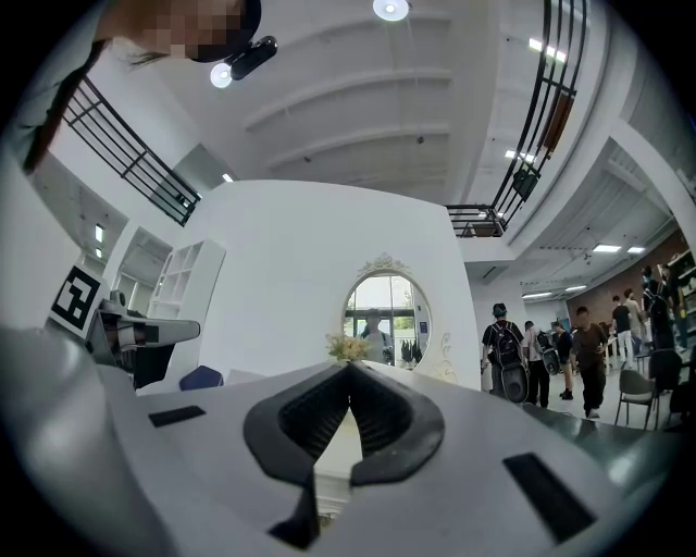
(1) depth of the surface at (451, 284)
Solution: 0.765 m
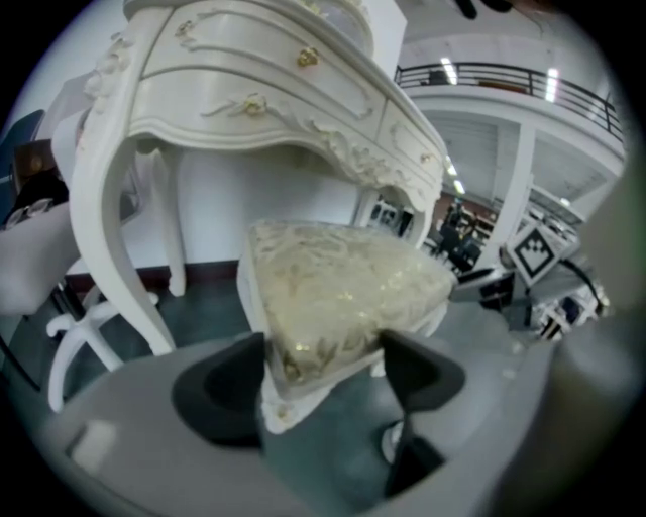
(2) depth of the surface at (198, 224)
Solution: 0.622 m
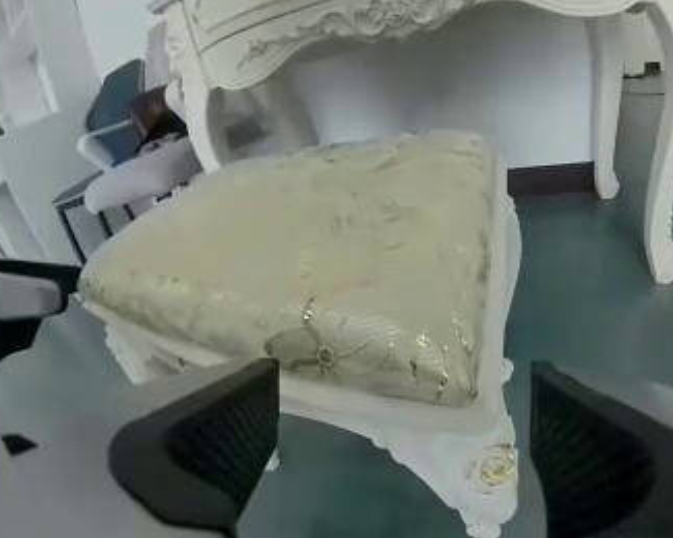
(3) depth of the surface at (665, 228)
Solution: 0.382 m
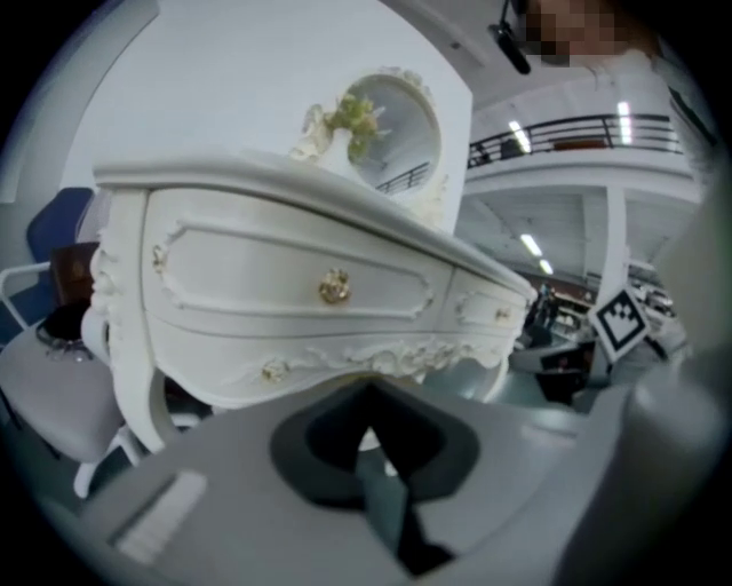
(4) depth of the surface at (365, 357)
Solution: 0.216 m
